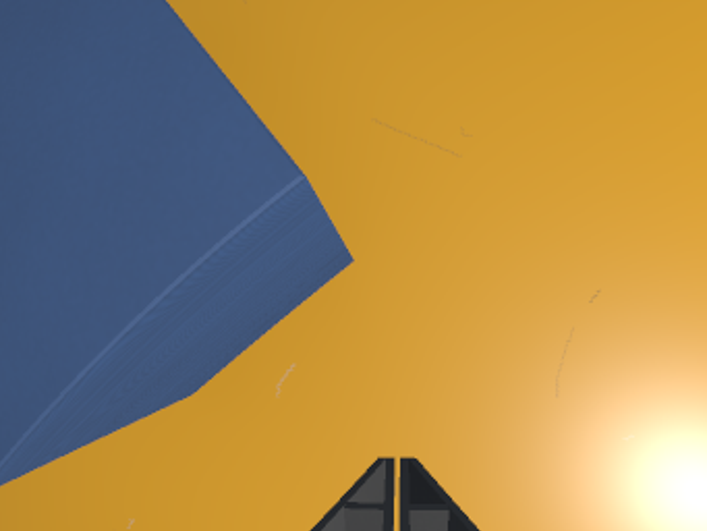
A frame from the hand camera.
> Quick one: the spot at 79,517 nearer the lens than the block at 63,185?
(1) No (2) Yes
(1)
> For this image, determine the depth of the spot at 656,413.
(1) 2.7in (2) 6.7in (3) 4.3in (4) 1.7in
(3)
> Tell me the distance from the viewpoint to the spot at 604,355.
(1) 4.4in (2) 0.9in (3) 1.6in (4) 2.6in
(1)
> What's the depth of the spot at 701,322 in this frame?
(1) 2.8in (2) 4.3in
(2)
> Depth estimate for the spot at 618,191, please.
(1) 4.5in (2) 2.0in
(1)
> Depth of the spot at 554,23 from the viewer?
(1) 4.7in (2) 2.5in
(1)
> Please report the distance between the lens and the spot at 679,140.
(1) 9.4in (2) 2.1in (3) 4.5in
(3)
